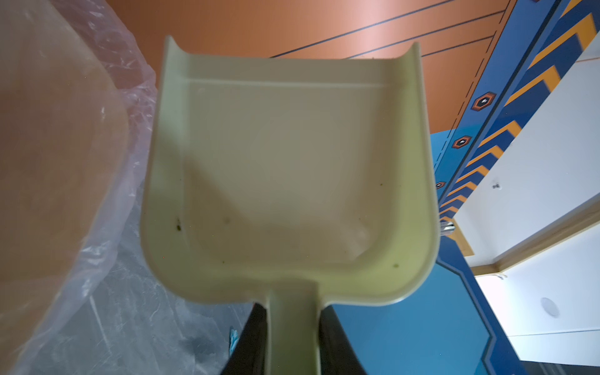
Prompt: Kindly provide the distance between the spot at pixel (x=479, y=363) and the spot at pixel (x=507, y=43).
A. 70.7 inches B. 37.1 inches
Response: B

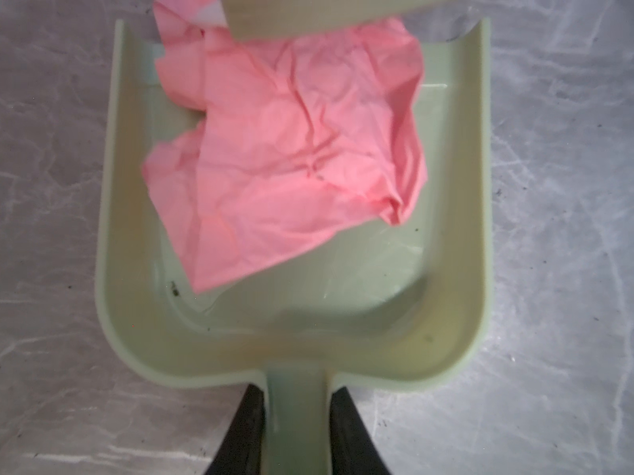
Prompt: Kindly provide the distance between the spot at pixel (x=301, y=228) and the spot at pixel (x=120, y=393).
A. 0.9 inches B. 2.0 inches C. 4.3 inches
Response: C

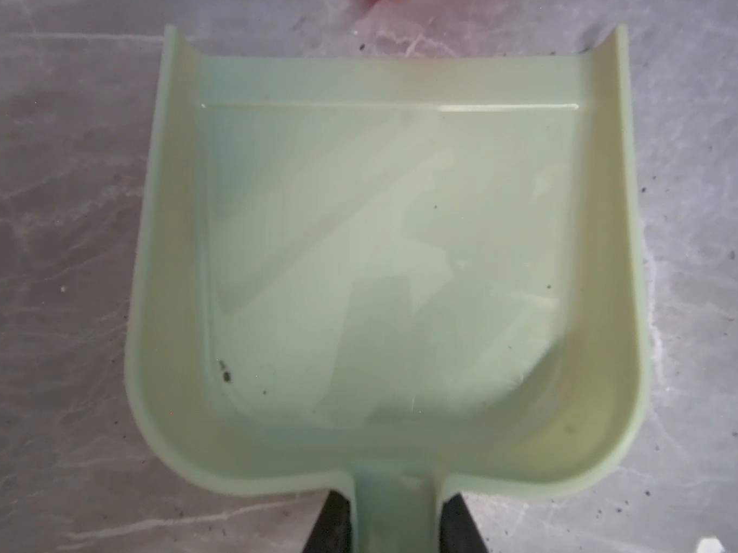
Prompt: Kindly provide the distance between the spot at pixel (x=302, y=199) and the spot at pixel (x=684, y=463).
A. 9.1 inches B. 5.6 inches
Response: B

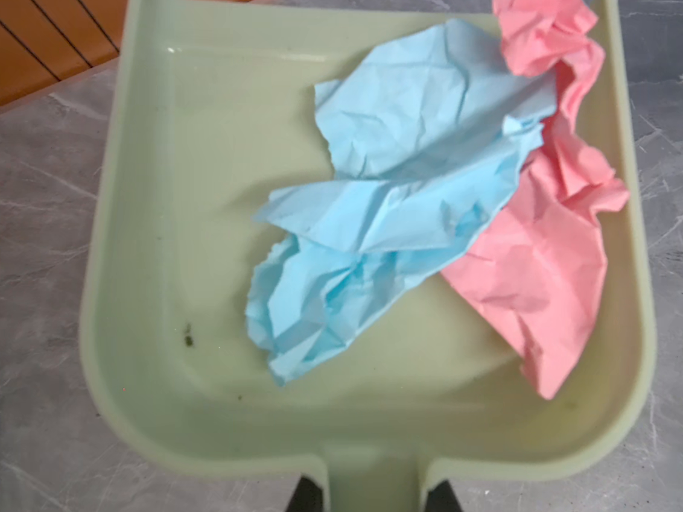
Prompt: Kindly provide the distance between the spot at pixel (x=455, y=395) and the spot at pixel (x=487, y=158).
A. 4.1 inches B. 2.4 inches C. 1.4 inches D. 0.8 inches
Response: B

